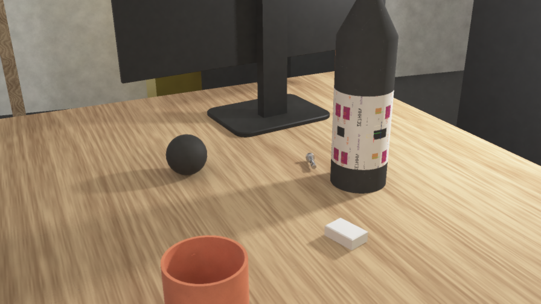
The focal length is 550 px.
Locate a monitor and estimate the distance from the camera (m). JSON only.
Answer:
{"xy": [227, 43], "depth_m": 1.046}

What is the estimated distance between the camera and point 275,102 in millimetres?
1117

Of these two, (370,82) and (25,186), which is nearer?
(370,82)

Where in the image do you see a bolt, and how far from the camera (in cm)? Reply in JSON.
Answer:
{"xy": [311, 160], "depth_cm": 92.8}

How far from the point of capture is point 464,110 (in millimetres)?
2068

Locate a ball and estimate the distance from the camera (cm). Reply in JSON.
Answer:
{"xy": [186, 154], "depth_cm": 86.4}

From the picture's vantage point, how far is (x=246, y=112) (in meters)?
1.148

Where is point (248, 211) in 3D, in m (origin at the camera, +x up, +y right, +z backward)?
(-0.086, -0.032, -0.795)

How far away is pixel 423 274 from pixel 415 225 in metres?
0.111

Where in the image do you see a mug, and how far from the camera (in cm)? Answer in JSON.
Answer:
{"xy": [204, 269], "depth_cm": 54.8}

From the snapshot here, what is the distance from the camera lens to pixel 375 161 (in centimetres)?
82.4

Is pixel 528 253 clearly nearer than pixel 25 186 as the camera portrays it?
Yes

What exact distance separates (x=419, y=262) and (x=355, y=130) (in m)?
0.217

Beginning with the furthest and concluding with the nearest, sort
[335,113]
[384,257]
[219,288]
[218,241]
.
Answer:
[335,113]
[384,257]
[218,241]
[219,288]

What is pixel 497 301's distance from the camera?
611mm

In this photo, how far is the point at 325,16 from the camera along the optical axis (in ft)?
3.737

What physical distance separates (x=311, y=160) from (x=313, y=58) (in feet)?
2.743

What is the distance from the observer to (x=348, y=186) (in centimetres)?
84.2

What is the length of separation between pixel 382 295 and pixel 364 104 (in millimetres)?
281

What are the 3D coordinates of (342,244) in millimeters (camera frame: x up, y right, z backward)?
(-119, 93, -711)

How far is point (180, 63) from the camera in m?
1.010
